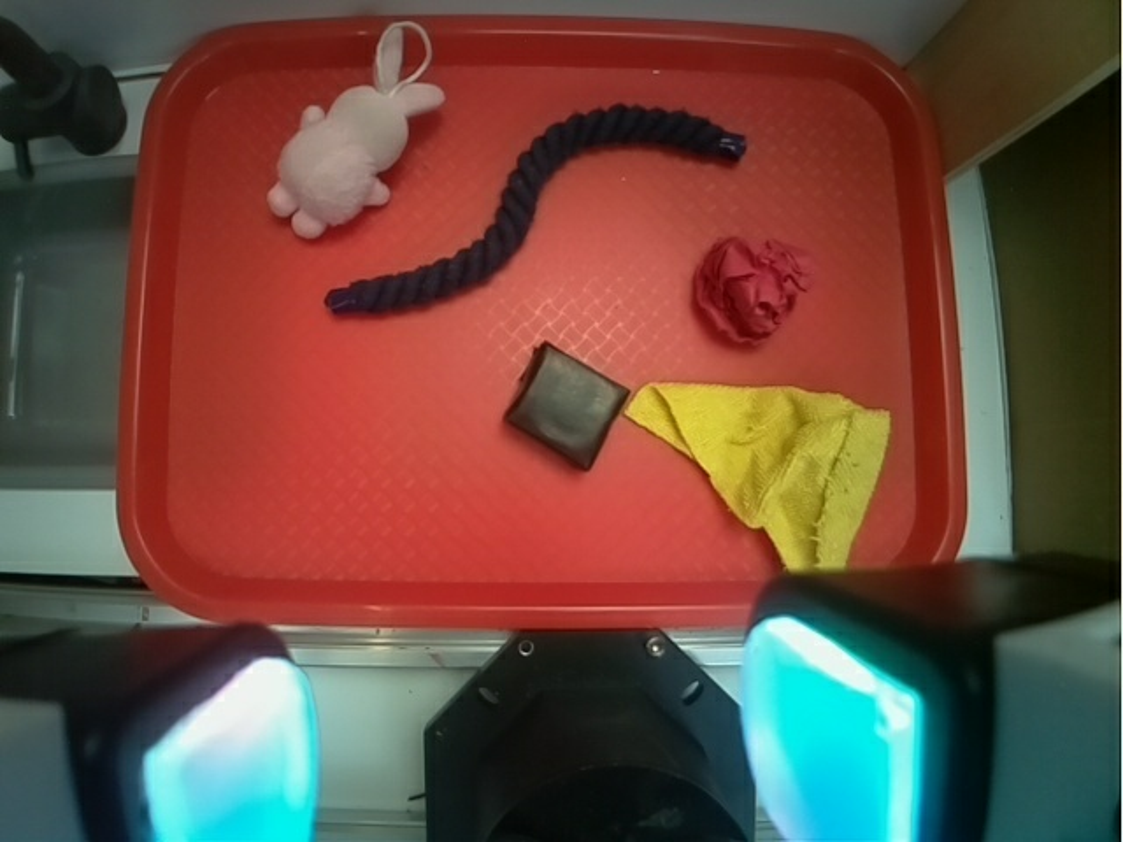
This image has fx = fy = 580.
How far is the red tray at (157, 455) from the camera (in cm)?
27.7
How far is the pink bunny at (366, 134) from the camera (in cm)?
27.5
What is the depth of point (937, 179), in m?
0.28
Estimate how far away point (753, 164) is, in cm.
29.1
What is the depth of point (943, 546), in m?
0.27
